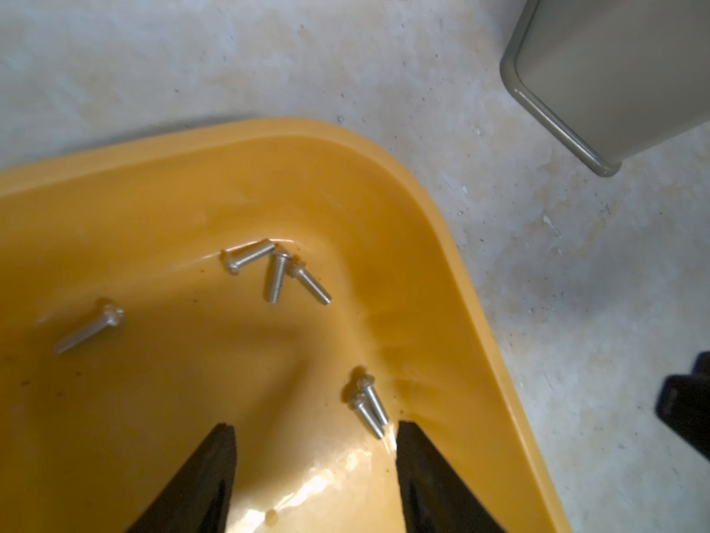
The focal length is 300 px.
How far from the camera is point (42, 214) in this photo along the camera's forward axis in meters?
0.07

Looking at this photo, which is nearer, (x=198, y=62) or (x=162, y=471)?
(x=162, y=471)

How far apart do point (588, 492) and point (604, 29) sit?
0.821 feet

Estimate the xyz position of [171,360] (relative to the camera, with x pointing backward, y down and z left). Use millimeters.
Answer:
(-117, 37, 76)

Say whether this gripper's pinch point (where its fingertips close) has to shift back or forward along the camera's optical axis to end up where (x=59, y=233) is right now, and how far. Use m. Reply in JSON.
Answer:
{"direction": "back", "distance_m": 0.019}

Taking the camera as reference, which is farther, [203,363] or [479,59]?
[479,59]

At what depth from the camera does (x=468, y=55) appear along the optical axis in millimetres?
220

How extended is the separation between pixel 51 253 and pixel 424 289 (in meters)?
0.12

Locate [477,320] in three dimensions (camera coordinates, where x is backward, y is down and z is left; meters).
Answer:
(-0.093, 0.015, -0.036)

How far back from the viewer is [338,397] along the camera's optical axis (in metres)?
0.14

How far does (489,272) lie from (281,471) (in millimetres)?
153

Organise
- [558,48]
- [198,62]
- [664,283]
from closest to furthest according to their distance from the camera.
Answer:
[198,62] < [558,48] < [664,283]

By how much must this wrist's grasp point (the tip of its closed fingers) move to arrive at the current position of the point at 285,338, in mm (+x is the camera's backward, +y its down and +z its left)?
(-41, -19, 24)

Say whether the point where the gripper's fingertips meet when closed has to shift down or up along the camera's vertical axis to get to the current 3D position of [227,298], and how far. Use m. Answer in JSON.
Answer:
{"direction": "up", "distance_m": 0.037}

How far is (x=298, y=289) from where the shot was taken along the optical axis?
0.467 ft

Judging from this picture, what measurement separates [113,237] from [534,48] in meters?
0.27

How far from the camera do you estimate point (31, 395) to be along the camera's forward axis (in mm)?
98

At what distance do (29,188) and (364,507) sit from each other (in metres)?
0.16

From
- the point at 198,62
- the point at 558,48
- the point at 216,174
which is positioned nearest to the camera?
the point at 216,174

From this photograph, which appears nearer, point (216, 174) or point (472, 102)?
point (216, 174)

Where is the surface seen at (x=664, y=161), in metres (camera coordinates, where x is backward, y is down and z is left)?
(-0.285, -0.085, -0.267)

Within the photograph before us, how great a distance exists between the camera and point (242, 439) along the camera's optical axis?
122mm

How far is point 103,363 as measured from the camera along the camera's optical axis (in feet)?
0.35

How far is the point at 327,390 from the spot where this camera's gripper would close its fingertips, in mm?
44

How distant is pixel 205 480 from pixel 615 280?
0.28 metres

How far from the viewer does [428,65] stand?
205 mm

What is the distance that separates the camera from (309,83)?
6.63 inches
